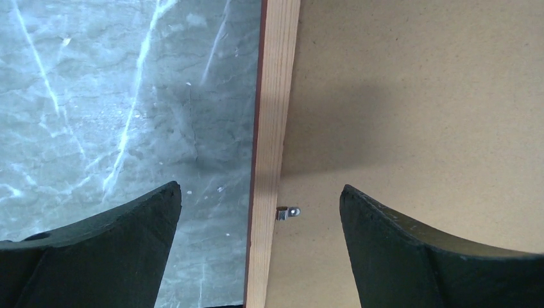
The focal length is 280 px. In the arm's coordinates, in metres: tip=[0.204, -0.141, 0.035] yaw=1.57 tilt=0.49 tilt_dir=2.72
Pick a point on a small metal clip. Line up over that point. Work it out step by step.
Small metal clip: at (286, 212)
Going straight down, the gripper lands at: (255, 174)
Offset right in the image ≈ 0.020 m
Offset up in the image ≈ -0.033 m
Image right, in the arm's axes = (cos(yaw), sin(yaw)) = (cos(1.57), sin(1.57)) = (0.001, 1.000)
Image up, in the arm's axes = (-sin(yaw), cos(yaw)) = (-1.000, 0.001)
Move = offset right × image right + offset up × image up = 0.020 × (0.001, 1.000) + (-0.033) × (-1.000, 0.001) = (0.033, 0.020) m
New position = tip + move = (0.204, -0.141) + (0.033, 0.020) = (0.237, -0.121) m
Length of the move = √(0.033² + 0.020²) = 0.039 m
Lined up before moving (within 0.02 m)? 0.039 ≥ 0.02, so no
